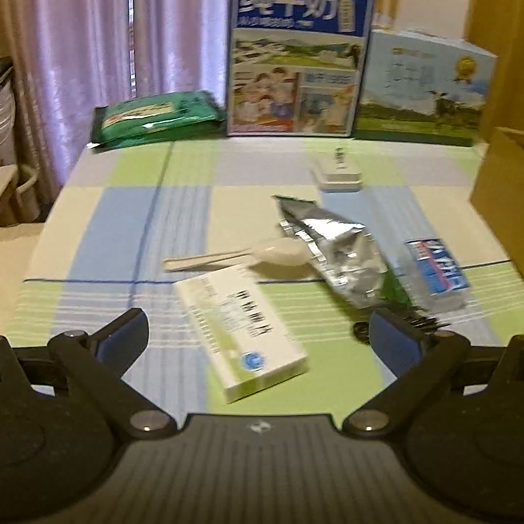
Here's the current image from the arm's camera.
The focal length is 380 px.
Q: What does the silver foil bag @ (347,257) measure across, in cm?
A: 6 centimetres
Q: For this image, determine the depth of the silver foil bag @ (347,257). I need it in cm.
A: 36 centimetres
